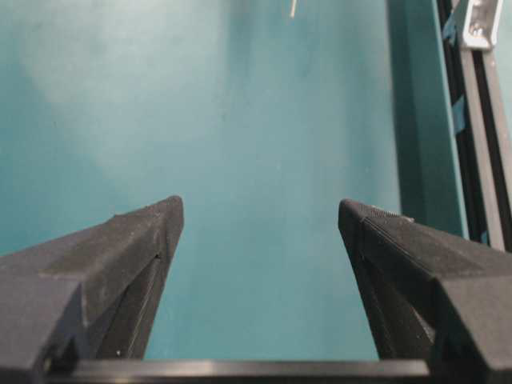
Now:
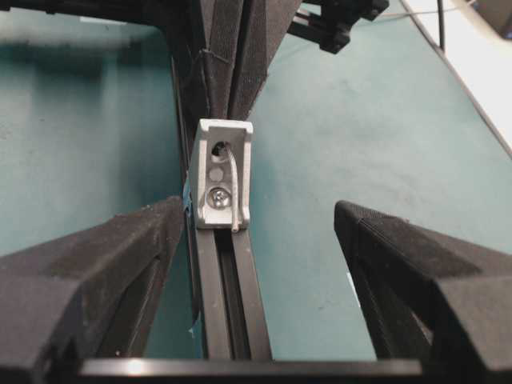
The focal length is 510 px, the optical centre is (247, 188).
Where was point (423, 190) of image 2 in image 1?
out of view
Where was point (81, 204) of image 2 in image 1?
[367, 33]
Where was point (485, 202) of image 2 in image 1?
out of view
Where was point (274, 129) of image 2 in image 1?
out of view
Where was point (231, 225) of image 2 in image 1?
[482, 47]
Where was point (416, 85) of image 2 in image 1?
out of view
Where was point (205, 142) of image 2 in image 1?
out of view
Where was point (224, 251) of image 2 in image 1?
[476, 64]
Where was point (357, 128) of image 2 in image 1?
out of view
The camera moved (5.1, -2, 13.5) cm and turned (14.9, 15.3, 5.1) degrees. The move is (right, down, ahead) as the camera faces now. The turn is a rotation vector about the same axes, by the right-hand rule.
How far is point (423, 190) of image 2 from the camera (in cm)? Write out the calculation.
In image 1: out of view, so can't triangulate
Estimated depth ≈ 27.3 cm
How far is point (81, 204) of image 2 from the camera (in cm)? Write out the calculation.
In image 1: (367, 33)
Lens distortion: small
Corrected for the turn = (367, 33) rotated by (-14.9, -15.3, -5.1) degrees = (218, 169)
Disparity in x = 218 − 81 = 137 px
Pixels from centre = 218 − 247 = -29 px
Depth = (focal length × move right − pixels from centre × move ahead) / disparity = (510 × 5.1 − (-29) × 13.5) / 137 = (2601 − (-391.5)) / 137 = 2992.5 / 137 = 21.8 cm
